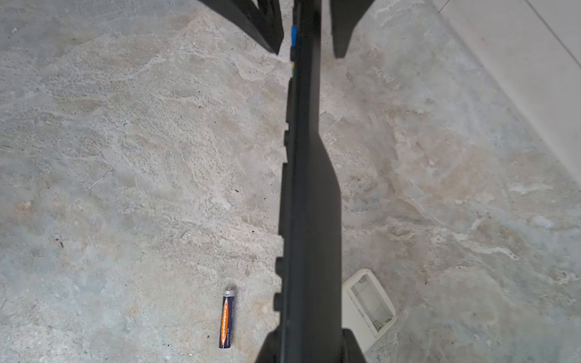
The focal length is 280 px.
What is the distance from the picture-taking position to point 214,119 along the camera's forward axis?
0.959 ft

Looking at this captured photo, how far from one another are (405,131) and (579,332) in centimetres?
30.7

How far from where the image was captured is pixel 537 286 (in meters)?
0.324

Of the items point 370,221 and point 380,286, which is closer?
point 380,286

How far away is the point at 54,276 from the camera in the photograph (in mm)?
229

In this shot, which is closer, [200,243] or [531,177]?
[200,243]

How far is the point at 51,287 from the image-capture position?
0.227 meters

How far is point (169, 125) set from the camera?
11.06 inches

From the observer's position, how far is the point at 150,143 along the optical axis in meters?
0.273

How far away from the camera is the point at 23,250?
23.0 cm

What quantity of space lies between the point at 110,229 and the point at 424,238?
31.0 centimetres

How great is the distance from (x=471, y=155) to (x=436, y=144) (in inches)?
2.11

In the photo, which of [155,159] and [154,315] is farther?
[155,159]

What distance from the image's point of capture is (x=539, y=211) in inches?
14.02

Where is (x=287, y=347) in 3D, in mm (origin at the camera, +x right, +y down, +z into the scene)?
(0, 33, 60)

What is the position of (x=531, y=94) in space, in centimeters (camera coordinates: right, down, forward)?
(35.2, -11.8, 39.8)

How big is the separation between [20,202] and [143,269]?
0.109 metres

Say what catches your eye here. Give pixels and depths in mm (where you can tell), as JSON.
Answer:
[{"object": "black remote", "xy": [307, 199]}, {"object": "table", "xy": [45, 135], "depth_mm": 256}]
